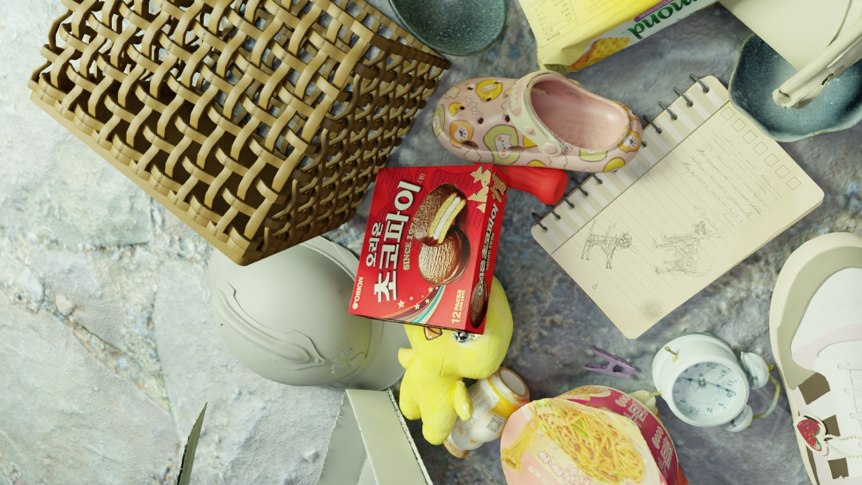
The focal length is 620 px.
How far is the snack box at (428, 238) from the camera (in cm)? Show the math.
Edge pixels: (442, 165), (416, 324)
Real span parallel to the image plane ≈ 15.7 cm
Span in the image = √((442 - 416)² + (324 - 165)²) = 161 px
Distance from the camera = focal length · real span / span in the image = 620 · 15.7 / 161 = 60.5 cm
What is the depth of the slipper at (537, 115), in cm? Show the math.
Edge pixels: (433, 113), (643, 130)
Real span parallel to the image plane ≈ 19.4 cm
Span in the image = √((643 - 433)² + (130 - 113)²) = 211 px
Distance from the camera = focal length · real span / span in the image = 620 · 19.4 / 211 = 57.0 cm
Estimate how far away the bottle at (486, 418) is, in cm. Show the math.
Edge pixels: (516, 373), (451, 453)
Real span parallel to the image plane ≈ 11.3 cm
Span in the image = √((516 - 451)² + (453 - 373)²) = 103 px
Distance from the camera = focal length · real span / span in the image = 620 · 11.3 / 103 = 68.0 cm
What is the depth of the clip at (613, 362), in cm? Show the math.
Edge pixels: (592, 352), (636, 368)
Real span parallel to the image plane ≈ 4.9 cm
Span in the image = √((636 - 592)² + (368 - 352)²) = 47 px
Distance from the camera = focal length · real span / span in the image = 620 · 4.9 / 47 = 64.6 cm
